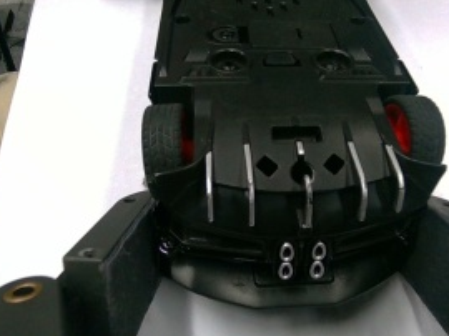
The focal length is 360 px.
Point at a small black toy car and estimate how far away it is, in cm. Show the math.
Location: (295, 135)
Edge pixels: (143, 146), (443, 146)
Apparent size = 443 - 143 = 300 px
Physical size ≈ 6.2 cm
Distance from the camera = focal length * physical size / apparent size = 360 * 6.2 / 300 = 7.4 cm
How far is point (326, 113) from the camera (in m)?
0.075
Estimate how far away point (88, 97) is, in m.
0.136
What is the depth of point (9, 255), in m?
0.104
